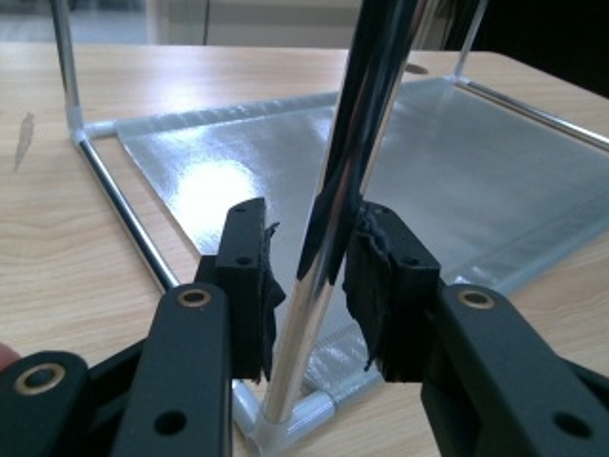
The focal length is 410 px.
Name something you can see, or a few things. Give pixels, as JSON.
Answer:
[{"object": "white corner joint", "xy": [292, 429]}]

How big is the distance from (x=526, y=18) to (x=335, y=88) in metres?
1.25

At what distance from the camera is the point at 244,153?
1.070ft

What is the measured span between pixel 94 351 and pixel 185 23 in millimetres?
1586

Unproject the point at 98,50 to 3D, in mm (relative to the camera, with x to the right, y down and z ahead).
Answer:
(-239, -207, 456)

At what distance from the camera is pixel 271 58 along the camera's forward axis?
536 mm

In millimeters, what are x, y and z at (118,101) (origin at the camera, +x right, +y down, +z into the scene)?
(-168, -115, 360)

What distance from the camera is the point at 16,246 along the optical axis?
0.20 m

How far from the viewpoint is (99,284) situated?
0.646 ft

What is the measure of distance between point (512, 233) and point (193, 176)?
22.7cm

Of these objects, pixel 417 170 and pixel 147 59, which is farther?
pixel 147 59

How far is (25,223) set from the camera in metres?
0.22

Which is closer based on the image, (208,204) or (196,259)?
(196,259)

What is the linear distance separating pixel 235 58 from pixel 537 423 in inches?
20.98

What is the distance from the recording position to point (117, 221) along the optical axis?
0.771 ft

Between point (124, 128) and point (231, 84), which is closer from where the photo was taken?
point (124, 128)

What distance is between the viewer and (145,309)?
0.627ft

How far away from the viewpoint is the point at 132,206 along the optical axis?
0.25 metres
